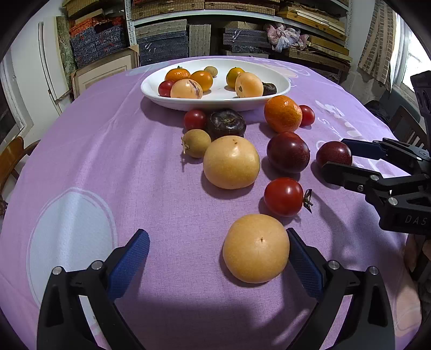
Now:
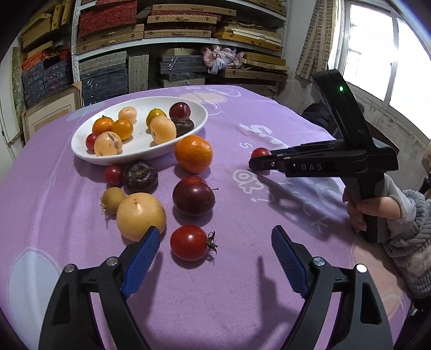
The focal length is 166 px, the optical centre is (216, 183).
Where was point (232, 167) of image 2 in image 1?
[315, 137]
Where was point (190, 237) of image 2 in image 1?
[288, 189]
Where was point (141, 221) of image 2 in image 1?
[240, 163]
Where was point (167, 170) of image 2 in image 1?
[252, 125]
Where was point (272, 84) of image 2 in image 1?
[334, 72]
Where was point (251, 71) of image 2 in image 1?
[315, 55]
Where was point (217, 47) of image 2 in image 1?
[281, 26]
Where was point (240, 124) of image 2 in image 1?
[316, 101]
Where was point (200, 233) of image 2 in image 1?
[298, 188]
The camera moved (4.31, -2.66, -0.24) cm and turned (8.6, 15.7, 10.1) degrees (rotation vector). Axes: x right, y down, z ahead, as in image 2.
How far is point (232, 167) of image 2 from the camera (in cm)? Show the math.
Match in image 1: (315, 137)
Lens distortion: too large to triangulate
Estimated depth ≈ 23.1 cm
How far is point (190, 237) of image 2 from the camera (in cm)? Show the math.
Match in image 1: (288, 189)
Lens distortion: too large to triangulate
Estimated depth ≈ 12.1 cm
